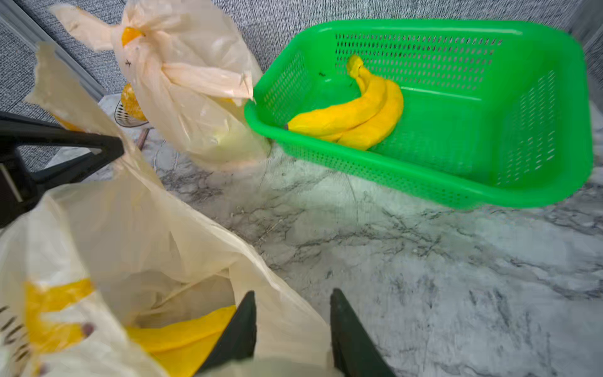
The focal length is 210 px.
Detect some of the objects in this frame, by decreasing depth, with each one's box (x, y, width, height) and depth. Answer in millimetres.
green plastic basket: [245, 20, 348, 189], 323 mm
yellow banana: [337, 80, 67, 70], 304 mm
yellow banana: [288, 67, 98, 71], 297 mm
yellow banana: [122, 27, 23, 19], 246 mm

